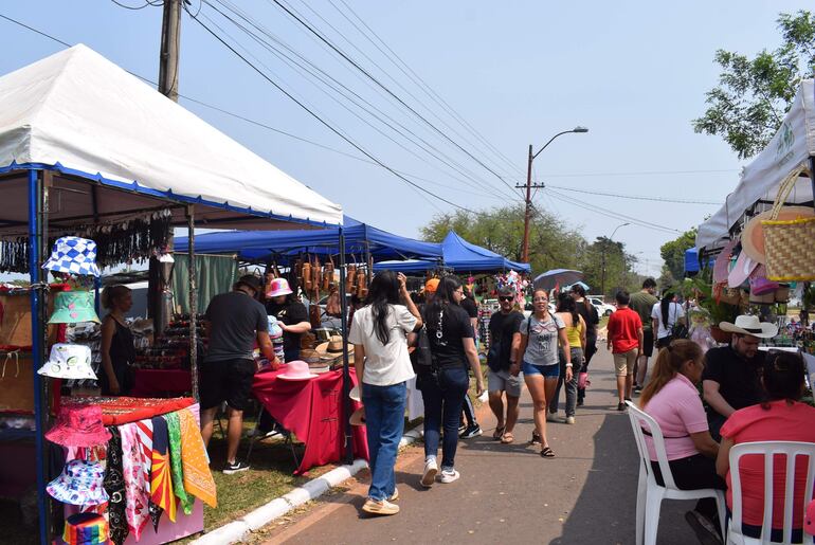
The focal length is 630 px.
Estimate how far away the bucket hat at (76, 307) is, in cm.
381.2
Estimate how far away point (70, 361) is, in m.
3.729
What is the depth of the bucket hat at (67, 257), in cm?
384.6
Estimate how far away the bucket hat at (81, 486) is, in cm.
373.4
